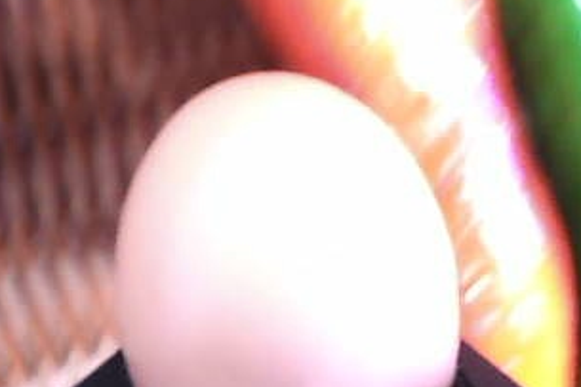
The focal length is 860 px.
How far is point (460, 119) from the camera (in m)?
0.131
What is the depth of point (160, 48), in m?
0.148
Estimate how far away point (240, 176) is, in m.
0.090
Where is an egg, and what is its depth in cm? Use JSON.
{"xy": [288, 290], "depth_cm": 8.5}
